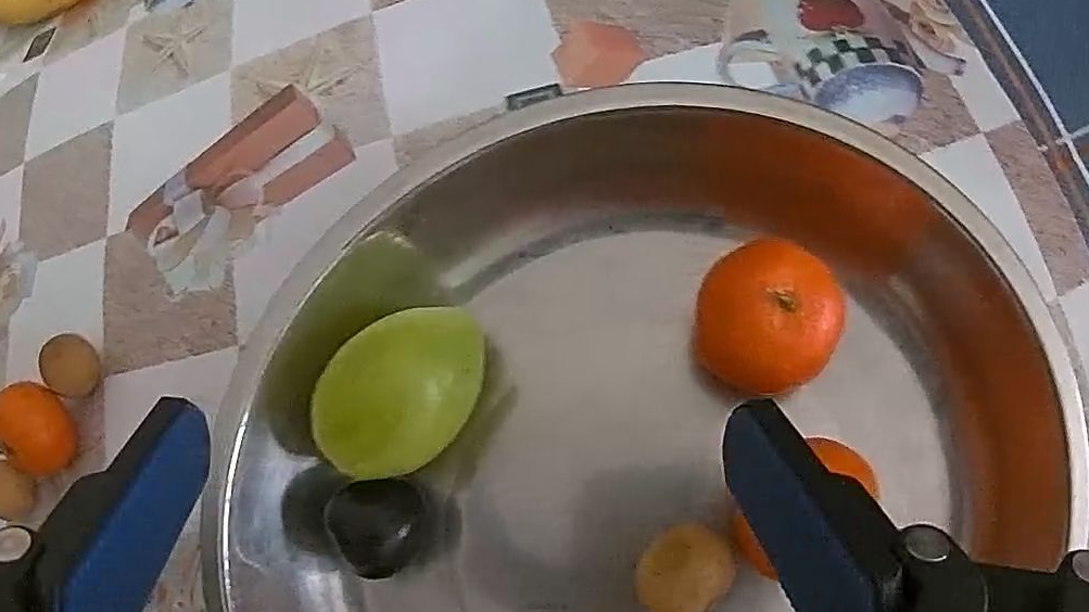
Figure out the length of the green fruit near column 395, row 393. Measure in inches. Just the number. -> 2.1
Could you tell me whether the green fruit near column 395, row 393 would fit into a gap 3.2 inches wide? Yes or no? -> yes
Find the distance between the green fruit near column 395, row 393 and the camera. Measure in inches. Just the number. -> 6.4
